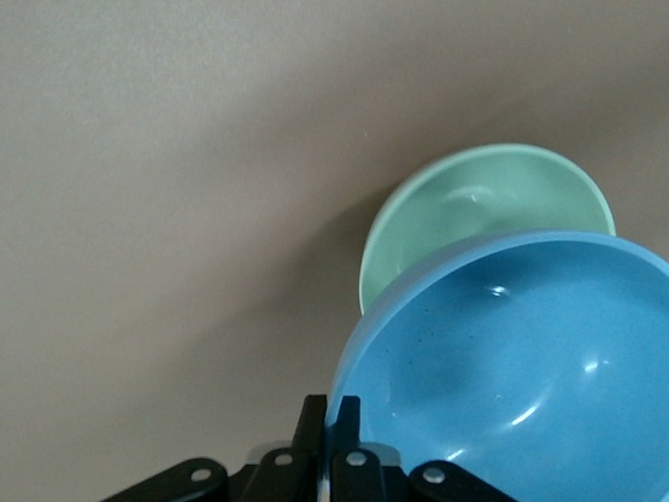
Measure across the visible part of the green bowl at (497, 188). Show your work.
Physical size ≈ 11.4 cm
Edges: (366, 246), (589, 176)
Apparent size = √((589 - 366)² + (246 - 176)²) = 234 px
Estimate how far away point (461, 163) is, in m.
0.237
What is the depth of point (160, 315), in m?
0.273
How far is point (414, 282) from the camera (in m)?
0.136
